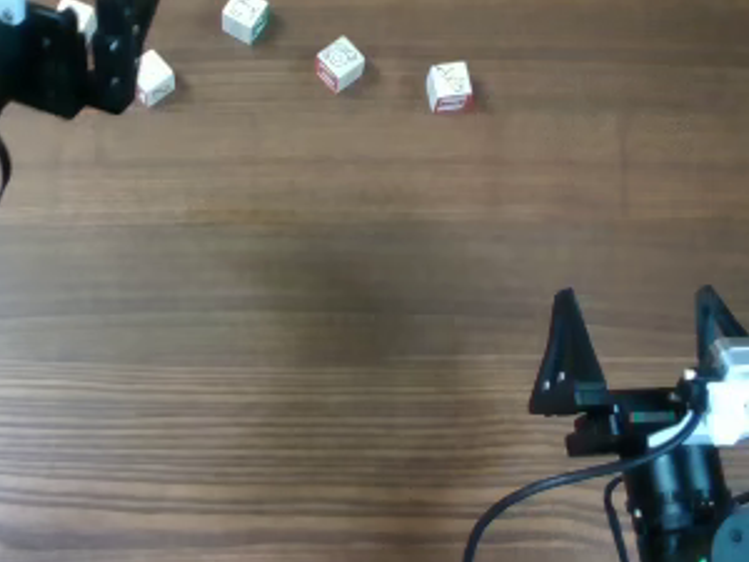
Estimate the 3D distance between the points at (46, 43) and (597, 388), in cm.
37.5
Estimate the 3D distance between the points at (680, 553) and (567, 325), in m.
0.152
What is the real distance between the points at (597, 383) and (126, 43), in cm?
33.9
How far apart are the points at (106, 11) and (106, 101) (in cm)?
5.3
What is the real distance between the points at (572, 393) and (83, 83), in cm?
33.7
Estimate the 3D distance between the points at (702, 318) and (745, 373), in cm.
5.1
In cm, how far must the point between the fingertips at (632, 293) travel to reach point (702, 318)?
5.1
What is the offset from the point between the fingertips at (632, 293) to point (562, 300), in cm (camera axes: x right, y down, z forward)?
-5.0, 0.5, -1.6
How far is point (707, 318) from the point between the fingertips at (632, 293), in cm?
5.4
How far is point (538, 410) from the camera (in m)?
0.720
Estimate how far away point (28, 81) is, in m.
0.603
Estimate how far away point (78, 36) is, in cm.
58.5
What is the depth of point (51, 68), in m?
0.601
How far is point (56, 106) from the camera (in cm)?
61.7
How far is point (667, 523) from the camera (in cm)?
66.7
